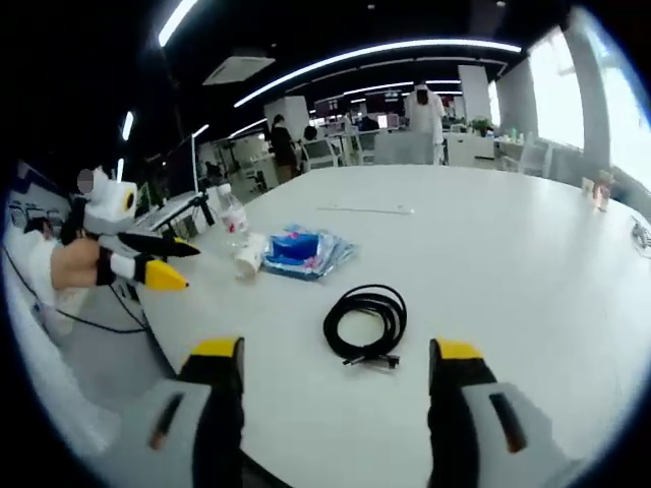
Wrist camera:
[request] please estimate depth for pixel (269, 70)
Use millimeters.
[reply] 3042 mm
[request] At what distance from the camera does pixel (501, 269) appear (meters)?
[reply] 0.281 m
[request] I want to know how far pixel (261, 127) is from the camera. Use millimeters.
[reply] 5078 mm
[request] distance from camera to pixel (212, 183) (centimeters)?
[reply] 494.2 cm
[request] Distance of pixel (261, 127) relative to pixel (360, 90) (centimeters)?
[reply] 288.7 cm
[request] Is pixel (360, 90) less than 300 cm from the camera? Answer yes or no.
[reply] no
